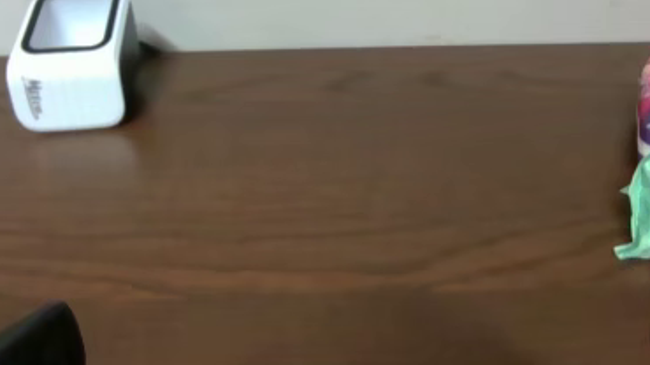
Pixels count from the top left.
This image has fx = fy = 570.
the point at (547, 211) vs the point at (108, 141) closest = the point at (547, 211)
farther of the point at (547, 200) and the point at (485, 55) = the point at (485, 55)
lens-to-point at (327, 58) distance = 58.4 cm
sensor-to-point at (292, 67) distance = 56.6 cm
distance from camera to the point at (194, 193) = 40.4 cm
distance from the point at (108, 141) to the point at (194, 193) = 11.1 cm
